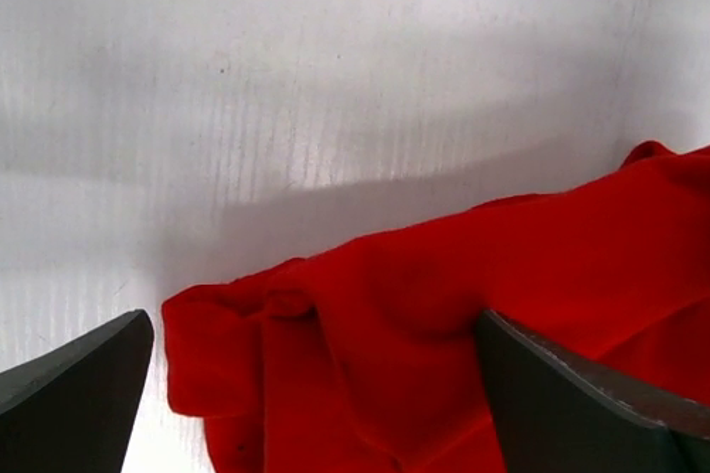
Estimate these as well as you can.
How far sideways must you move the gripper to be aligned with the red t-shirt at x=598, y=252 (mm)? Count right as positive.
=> 82
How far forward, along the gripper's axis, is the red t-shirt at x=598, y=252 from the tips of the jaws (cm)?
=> 2.0
